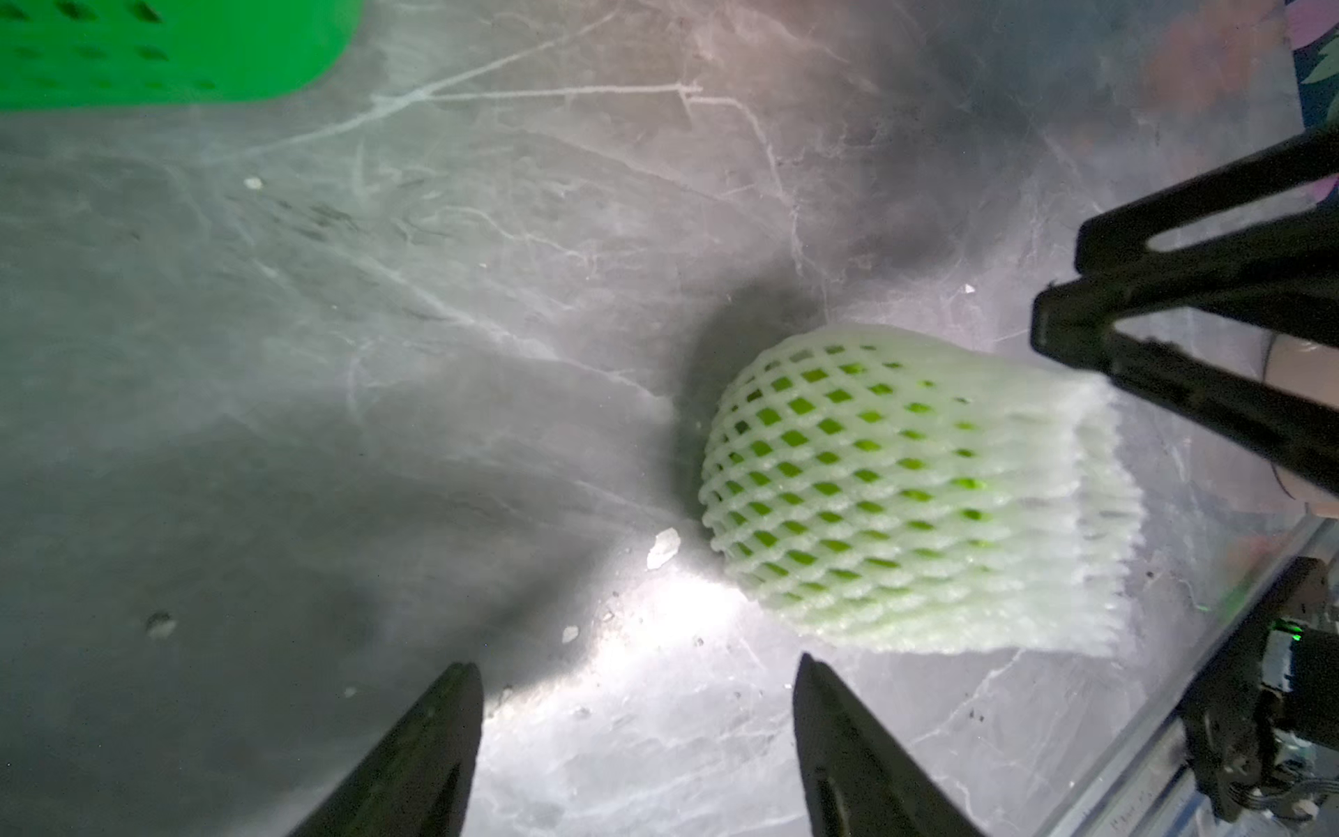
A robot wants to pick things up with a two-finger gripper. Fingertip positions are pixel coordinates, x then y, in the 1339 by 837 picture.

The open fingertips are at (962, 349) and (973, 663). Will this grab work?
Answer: Yes

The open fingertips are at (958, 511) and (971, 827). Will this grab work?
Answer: No

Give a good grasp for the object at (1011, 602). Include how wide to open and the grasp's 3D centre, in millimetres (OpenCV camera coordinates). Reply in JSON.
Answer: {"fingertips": [[929, 310], [934, 672]], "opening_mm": 90, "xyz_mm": [76, 17, 125]}

